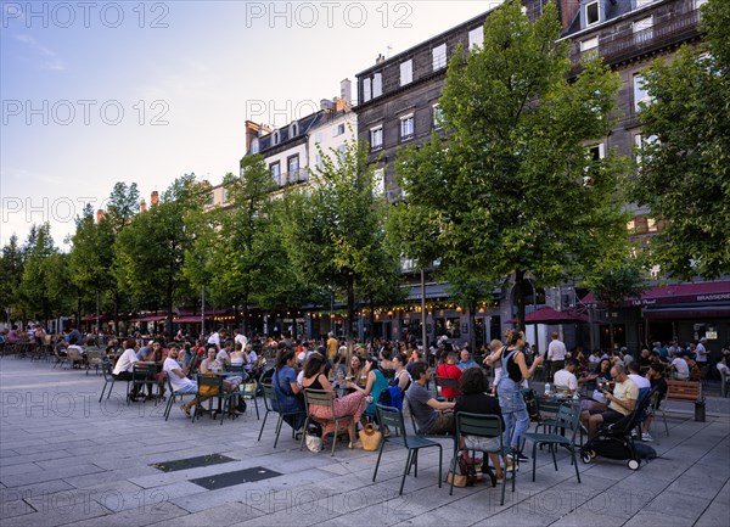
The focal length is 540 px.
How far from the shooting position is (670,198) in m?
10.5

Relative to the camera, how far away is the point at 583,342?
26.4 meters

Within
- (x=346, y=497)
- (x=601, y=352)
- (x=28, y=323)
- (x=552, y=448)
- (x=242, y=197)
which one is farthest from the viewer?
(x=28, y=323)

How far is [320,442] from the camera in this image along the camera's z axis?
8.27 metres

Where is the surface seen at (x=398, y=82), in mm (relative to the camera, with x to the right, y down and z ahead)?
(2114, -11452, 33906)

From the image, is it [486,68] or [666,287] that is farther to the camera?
[666,287]

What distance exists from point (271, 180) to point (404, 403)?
17659mm

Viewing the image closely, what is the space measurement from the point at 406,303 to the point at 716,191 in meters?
21.1

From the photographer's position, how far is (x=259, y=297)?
31422 millimetres

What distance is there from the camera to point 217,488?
6.34 m

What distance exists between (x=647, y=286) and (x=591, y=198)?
986 centimetres

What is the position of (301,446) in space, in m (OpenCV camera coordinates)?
(-1.02, 2.92, 8.58)

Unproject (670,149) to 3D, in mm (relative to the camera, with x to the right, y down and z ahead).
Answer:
(6240, -2332, 10945)

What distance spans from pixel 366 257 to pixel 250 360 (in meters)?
4.81

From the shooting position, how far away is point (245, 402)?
12328 millimetres

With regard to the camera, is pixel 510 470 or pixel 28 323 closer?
pixel 510 470

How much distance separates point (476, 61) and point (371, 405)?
31.3 feet

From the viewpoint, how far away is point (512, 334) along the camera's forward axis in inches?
311

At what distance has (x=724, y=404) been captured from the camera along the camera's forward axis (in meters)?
13.4

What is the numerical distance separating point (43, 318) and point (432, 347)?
1686 inches

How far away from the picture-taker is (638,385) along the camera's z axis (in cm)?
858

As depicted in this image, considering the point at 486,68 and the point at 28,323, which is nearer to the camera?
the point at 486,68

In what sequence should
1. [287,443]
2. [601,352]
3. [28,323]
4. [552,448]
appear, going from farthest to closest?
[28,323]
[601,352]
[287,443]
[552,448]
